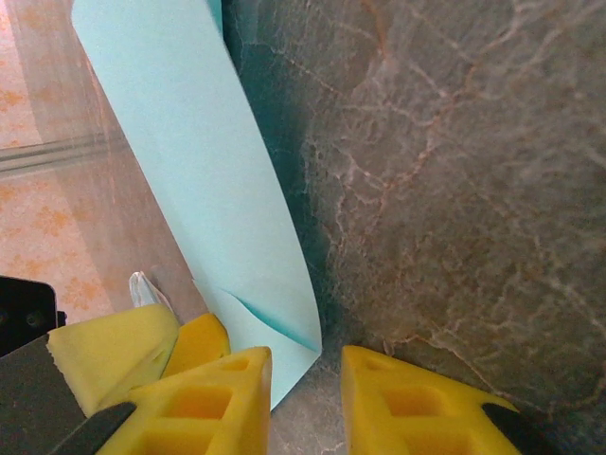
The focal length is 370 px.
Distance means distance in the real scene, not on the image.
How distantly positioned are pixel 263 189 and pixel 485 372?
0.063m

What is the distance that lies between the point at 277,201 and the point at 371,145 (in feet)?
0.108

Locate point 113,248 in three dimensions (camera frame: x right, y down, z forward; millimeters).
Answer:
(-192, 24, 366)

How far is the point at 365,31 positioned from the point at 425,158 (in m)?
0.024

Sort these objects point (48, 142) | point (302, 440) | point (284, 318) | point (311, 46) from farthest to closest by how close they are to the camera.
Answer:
1. point (48, 142)
2. point (302, 440)
3. point (284, 318)
4. point (311, 46)

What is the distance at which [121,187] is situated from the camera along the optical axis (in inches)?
9.70

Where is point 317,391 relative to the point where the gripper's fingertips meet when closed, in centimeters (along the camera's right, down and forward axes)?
(0.3, 1.8, 2.5)

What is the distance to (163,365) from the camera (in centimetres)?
13.4

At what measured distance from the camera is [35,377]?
11.9cm

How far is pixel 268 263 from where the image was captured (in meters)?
0.108

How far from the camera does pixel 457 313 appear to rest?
0.215ft

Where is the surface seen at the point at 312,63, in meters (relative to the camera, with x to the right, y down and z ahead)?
(0.001, -0.032, 0.074)

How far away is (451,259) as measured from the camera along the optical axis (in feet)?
0.207

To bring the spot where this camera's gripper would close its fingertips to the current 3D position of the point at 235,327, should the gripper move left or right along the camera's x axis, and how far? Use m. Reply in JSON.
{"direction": "left", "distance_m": 0.029}

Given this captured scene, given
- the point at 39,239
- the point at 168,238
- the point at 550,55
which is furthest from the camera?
the point at 39,239

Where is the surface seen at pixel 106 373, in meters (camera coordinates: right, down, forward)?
(-0.065, 0.048, 0.118)

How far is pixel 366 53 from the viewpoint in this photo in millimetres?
63

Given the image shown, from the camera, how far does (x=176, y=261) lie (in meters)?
0.199

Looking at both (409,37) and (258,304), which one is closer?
(409,37)

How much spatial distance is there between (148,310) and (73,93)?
0.223 meters

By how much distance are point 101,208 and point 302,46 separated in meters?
0.325

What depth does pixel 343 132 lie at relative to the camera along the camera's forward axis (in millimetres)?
73

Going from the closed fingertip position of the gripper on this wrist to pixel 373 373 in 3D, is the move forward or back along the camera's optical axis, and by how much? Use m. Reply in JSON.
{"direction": "back", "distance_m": 0.019}

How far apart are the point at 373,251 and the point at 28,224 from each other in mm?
732

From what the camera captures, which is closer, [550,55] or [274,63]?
[550,55]

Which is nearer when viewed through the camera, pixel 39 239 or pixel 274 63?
pixel 274 63

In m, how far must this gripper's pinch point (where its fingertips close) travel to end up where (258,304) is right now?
0.036
